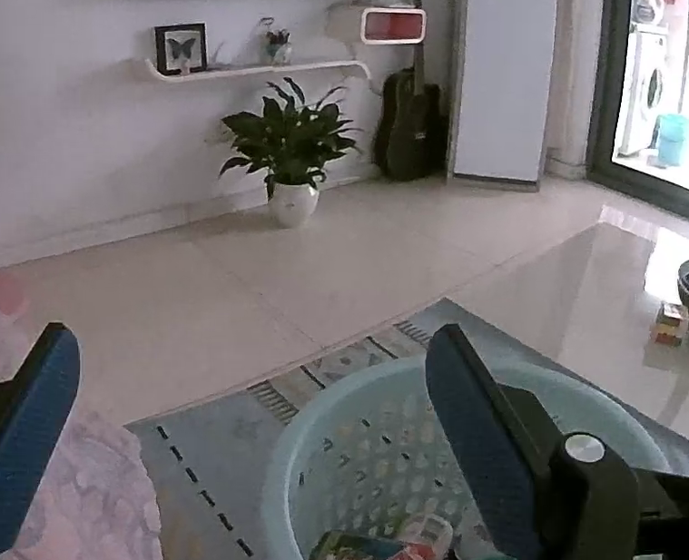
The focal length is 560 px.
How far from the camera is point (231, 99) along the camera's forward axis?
1980mm

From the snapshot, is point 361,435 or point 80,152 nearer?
point 361,435

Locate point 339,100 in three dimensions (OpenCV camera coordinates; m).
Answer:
(-0.014, -0.763, 2.311)

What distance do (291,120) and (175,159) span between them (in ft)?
1.470

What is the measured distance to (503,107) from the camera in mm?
2477

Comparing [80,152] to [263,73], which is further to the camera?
[263,73]

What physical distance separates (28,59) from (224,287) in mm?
955

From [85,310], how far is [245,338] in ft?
1.599

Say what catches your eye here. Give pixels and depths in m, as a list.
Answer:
- potted plant (291,151): 1.940 m
- pale blue perforated basket (355,477): 0.425 m
- glossy low table (623,323): 0.937 m

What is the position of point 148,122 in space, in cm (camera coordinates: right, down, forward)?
(-67.6, -53.9, 180.4)

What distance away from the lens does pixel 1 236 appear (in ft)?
5.283

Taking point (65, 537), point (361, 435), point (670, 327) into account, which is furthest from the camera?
point (670, 327)

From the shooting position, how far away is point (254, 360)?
1.406m

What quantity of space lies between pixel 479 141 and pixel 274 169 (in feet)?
3.632

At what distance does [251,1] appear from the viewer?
1.863m

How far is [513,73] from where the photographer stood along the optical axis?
239.3cm

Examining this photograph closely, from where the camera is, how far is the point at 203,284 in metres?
1.703

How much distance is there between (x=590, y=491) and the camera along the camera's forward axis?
0.072 meters
